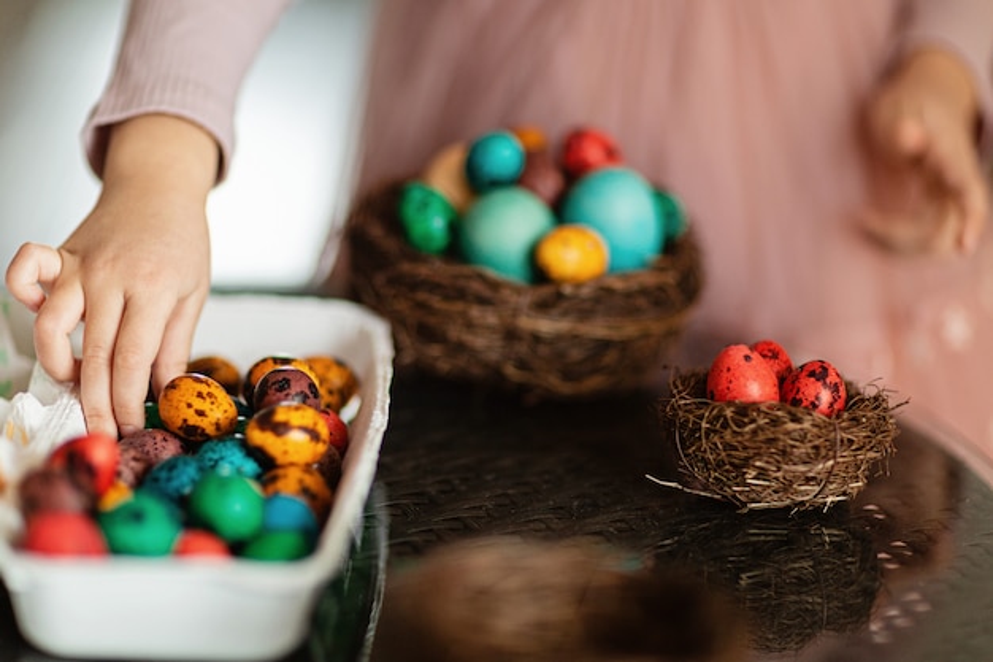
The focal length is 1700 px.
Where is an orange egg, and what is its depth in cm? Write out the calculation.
Location: (287, 434)
Edge pixels: (245, 431), (330, 437)
Span in the image = √((330 − 245)² + (437 − 431)²) = 85 px
Actual span ≈ 3.1 cm
Distance = focal length × actual span ÷ span in the image = 1700 × 3.1 ÷ 85 = 62.0 cm
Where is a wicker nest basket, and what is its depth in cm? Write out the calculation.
Location: (517, 315)
Edge pixels: (352, 283), (676, 340)
Span in the image = √((676 − 352)² + (340 − 283)²) = 329 px
Actual span ≈ 15.6 cm
Distance = focal length × actual span ÷ span in the image = 1700 × 15.6 ÷ 329 = 80.6 cm
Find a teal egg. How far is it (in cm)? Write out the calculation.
Location: (617, 215)
Edge pixels: (584, 175), (654, 259)
Span in the image = √((654 − 584)² + (259 − 175)²) = 109 px
Actual span ≈ 5.5 cm
Distance = focal length × actual span ÷ span in the image = 1700 × 5.5 ÷ 109 = 85.8 cm
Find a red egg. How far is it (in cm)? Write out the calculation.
Location: (64, 535)
Edge pixels: (24, 532), (105, 540)
Span in the image = √((105 − 24)² + (540 − 532)²) = 81 px
Actual span ≈ 2.6 cm
Distance = focal length × actual span ÷ span in the image = 1700 × 2.6 ÷ 81 = 54.6 cm
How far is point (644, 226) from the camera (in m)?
0.858
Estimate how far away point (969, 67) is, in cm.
90.9
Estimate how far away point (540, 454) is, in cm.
74.5
